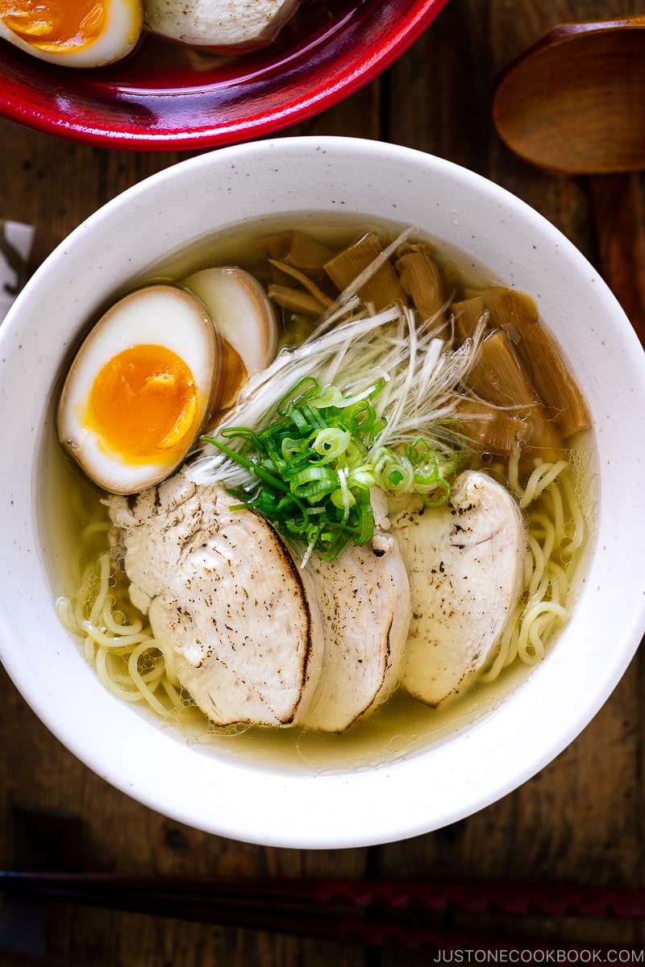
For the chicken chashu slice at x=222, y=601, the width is 41 millimetres.
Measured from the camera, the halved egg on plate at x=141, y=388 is 310 millimetres away.
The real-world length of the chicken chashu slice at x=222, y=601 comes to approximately 72 millimetres.
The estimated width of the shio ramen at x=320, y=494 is 148 millimetres.
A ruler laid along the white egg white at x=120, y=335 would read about 54 millimetres.
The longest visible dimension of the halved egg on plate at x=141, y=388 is 56 millimetres.
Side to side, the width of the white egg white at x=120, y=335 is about 38 millimetres.
